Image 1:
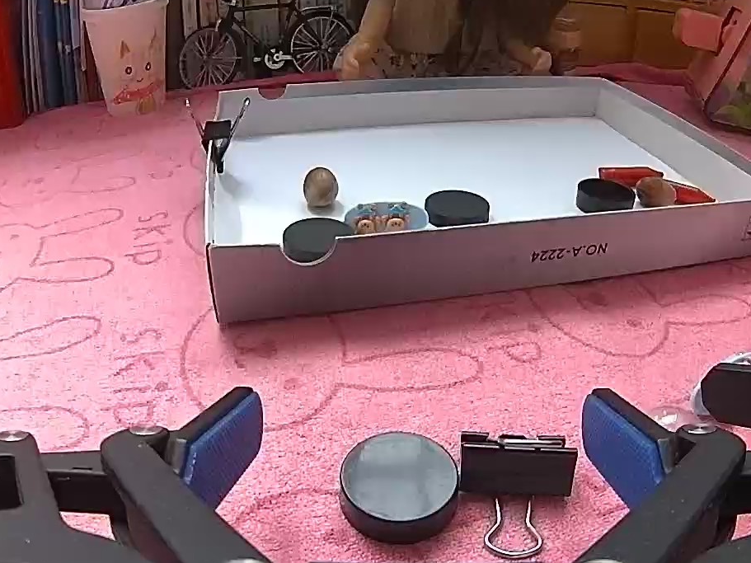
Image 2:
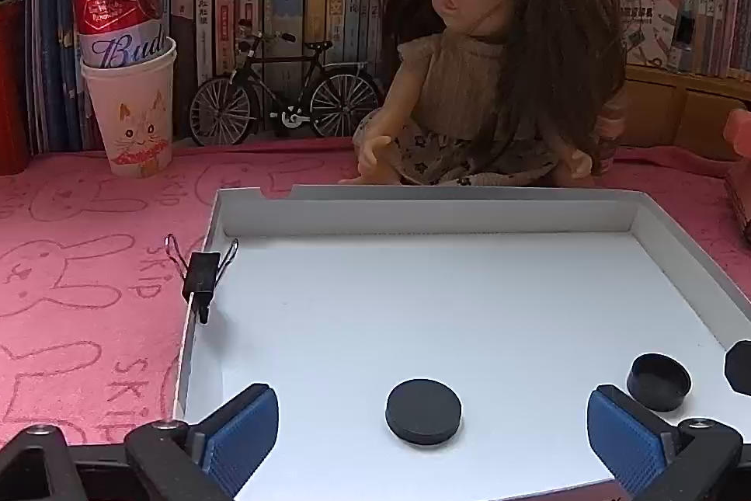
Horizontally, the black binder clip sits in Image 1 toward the right.
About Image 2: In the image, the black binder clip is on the left.
